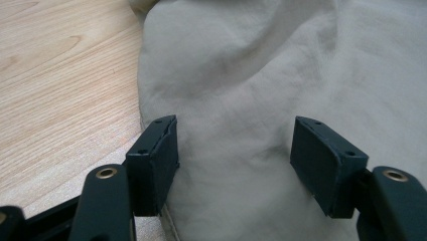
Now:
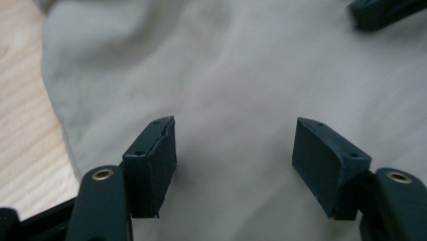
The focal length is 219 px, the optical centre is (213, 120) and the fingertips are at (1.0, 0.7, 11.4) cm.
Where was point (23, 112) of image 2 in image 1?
[93, 114]
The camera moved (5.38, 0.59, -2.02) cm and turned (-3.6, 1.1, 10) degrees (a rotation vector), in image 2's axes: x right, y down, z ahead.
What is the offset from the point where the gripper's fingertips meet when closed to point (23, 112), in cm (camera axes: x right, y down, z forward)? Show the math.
Same point in image 1: (93, 114)
Lens distortion: small
Without the rotation = (93, 114) rotated by (3.6, -1.1, -10) degrees = (87, 122)
Shift in x = 87 - 23 = 64 px
Pixels from centre = 87 - 213 = -126 px
Depth = (focal length * move right - pixels from centre * move ahead) / shift = (219 * 5.38 - (-126) * (-2.02)) / 64 = (1178.22 - 254.52) / 64 = 923.7 / 64 = 14.4 cm
Right of the camera = (x - centre x) * depth / focal length = (23 - 213) * 14.4 / 219 = -12.5 cm
Down from the camera = (y - centre y) * depth / focal length = (112 - 120) * 14.4 / 219 = -0.5 cm
From the fingertips = (right, down, depth) - fingertips = (-12.5, -0.5, 14.4) - (1.0, 0.7, 11.4) = (-13.5, -1.2, 3.0) cm
Between the fingers? no
